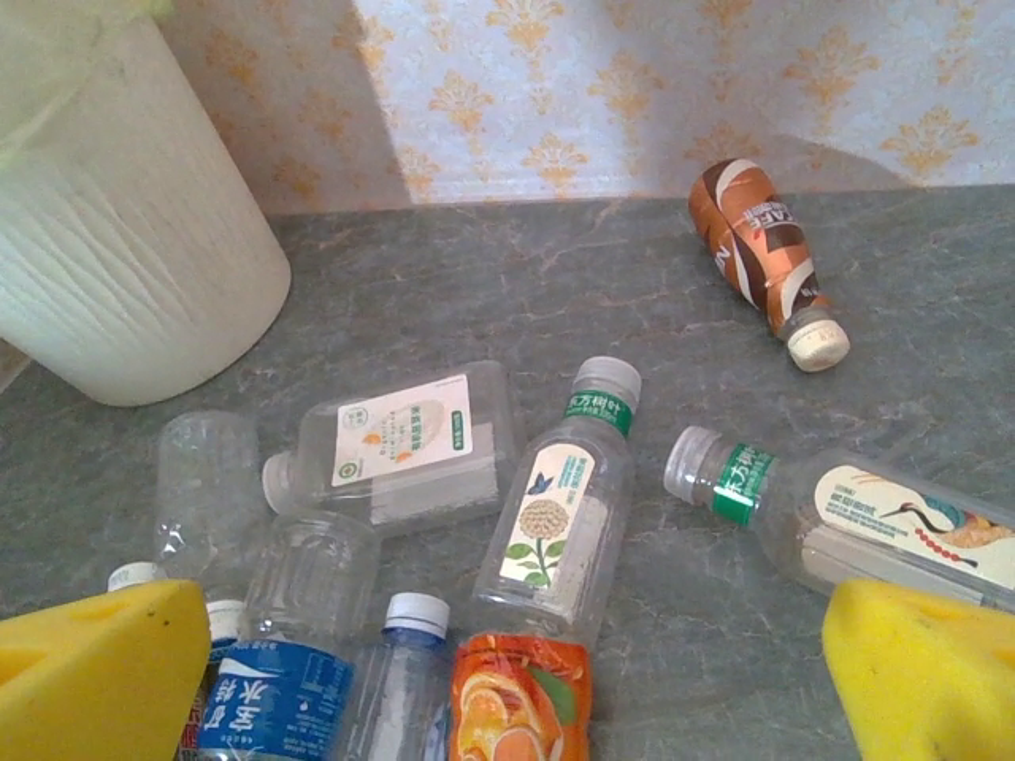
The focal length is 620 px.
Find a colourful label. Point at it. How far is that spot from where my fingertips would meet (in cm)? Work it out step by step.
Where the fingertips would meet: pixel (516, 608), depth ≈ 9.3 cm
Colourful label: pixel (519, 688), depth ≈ 25.7 cm
Forward = object depth - fingertip depth = 25.7 - 9.3 = 16.4 cm
Right of the fingertips ≈ 0.2 cm
Down from the fingertips ≈ 9.6 cm
Straight-line distance = √(forward² + right² + down²) = √(16.4² + 0.2² + 9.6²) = 19.0 cm
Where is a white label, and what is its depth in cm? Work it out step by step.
Position in the image: (417, 427)
Edges: (337, 447), (470, 412)
Size in the image = √((470 - 337)² + (447 - 412)²) = 138 px
True size ≈ 8.5 cm
Distance from the camera = focal length · true size / size in the image = 620 · 8.5 / 138 = 38.2 cm
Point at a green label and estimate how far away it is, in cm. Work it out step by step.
Position in the image: (600, 405)
Edges: (570, 400), (632, 420)
Size in the image = √((632 - 570)² + (420 - 400)²) = 65 px
True size ≈ 3.8 cm
Distance from the camera = focal length · true size / size in the image = 620 · 3.8 / 65 = 36.2 cm
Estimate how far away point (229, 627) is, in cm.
33.0
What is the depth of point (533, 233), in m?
0.55
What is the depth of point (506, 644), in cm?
26.9
